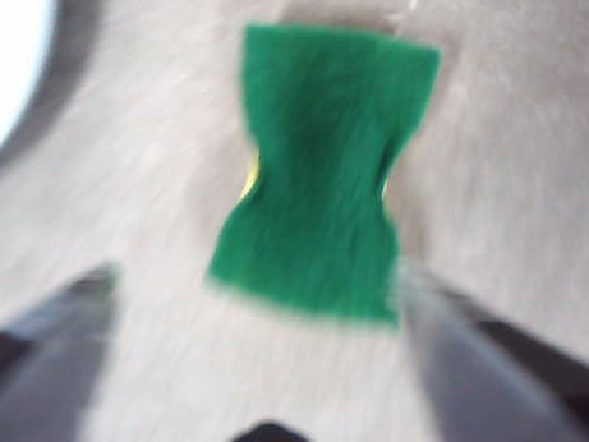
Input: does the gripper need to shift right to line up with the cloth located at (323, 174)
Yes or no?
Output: Yes.
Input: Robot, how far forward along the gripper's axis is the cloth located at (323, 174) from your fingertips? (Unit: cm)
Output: Roughly 5.9cm.
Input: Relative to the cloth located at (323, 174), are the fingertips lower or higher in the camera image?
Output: Lower.
